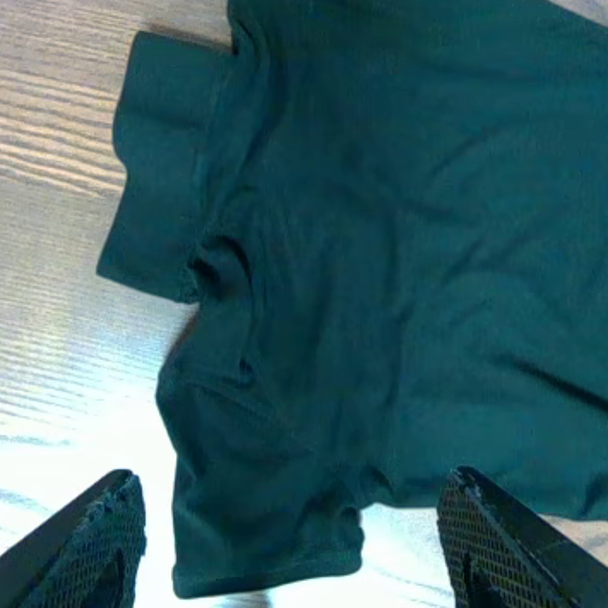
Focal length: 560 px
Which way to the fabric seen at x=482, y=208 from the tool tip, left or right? right
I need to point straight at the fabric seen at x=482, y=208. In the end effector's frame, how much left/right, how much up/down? right: 15.2 cm, down: 5.8 cm
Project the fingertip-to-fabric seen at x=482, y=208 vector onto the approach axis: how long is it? 36.3 cm
